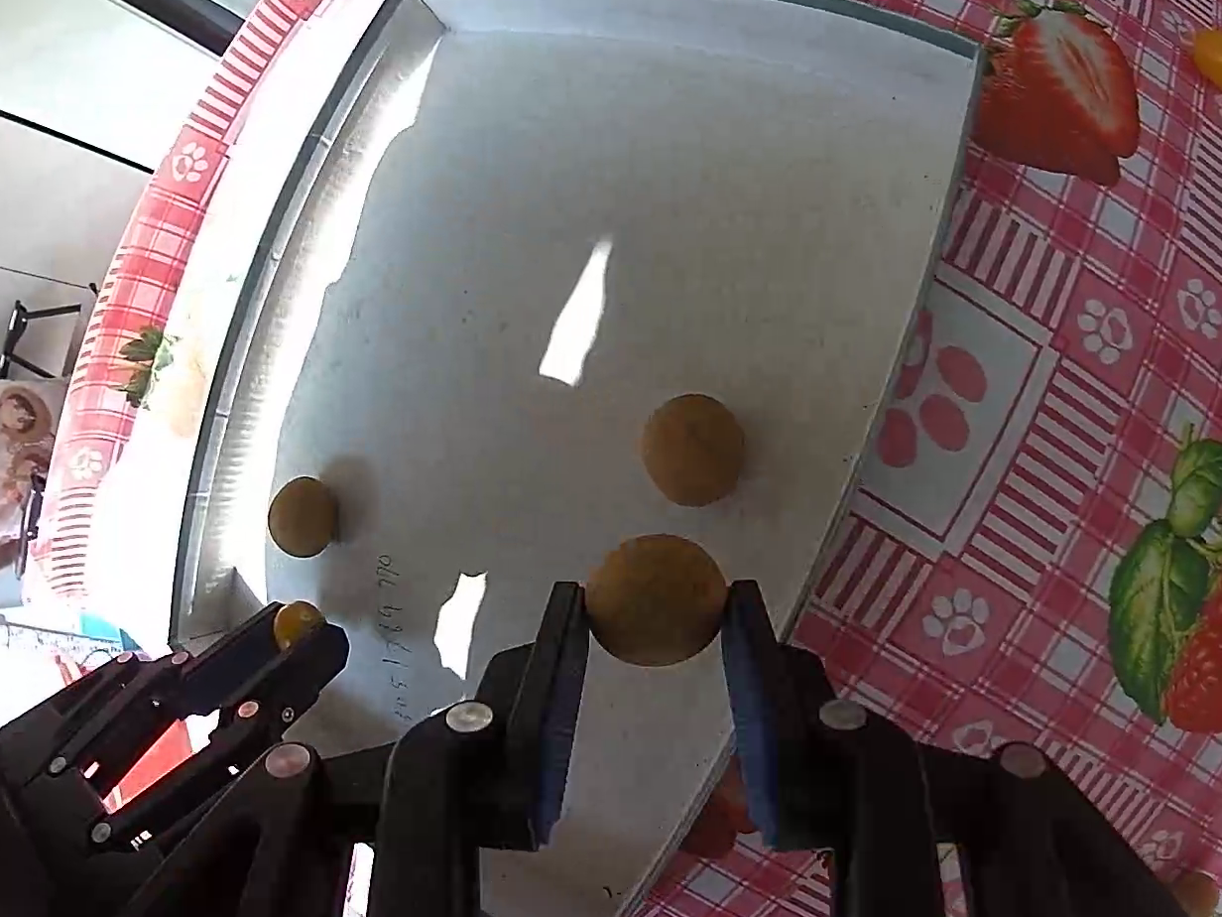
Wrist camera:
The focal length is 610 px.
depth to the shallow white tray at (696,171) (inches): 6.7
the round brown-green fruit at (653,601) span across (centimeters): 2.6
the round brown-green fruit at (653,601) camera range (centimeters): 11.0
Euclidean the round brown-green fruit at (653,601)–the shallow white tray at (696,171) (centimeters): 12.7
